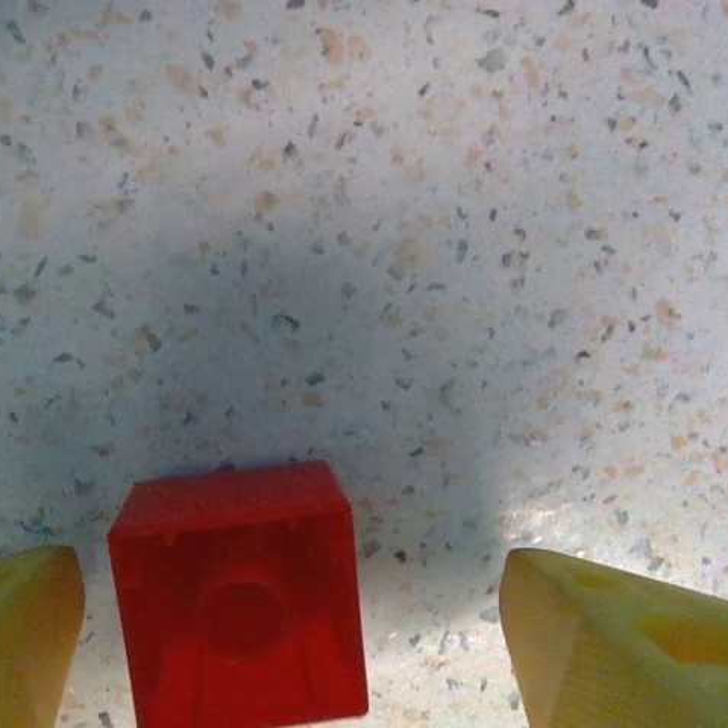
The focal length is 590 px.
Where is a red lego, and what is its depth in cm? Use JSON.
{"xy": [235, 569], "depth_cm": 7.9}
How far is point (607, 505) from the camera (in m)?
0.105
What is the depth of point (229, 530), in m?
0.078
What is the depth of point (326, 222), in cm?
9.5
